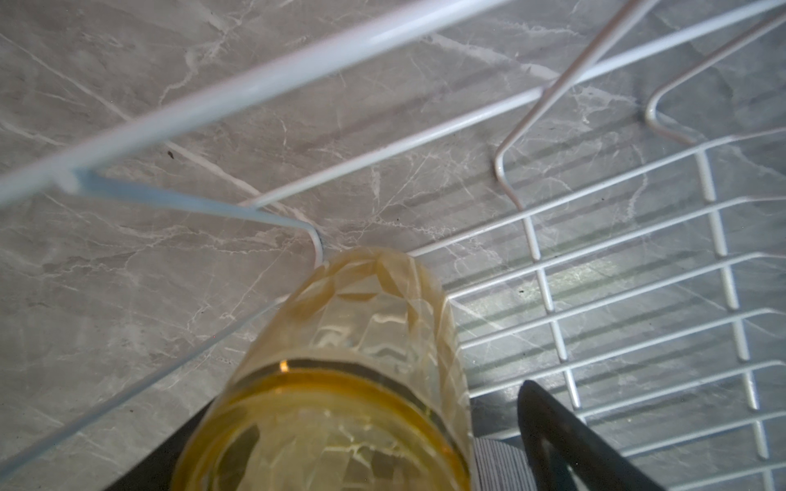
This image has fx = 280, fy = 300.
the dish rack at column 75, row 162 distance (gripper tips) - 9.5 cm
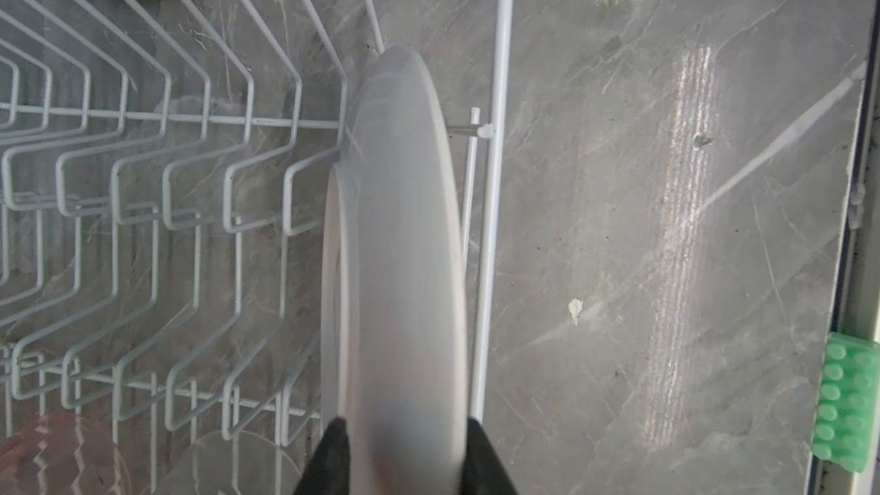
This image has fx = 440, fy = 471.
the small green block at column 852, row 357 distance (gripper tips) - 25.5 cm
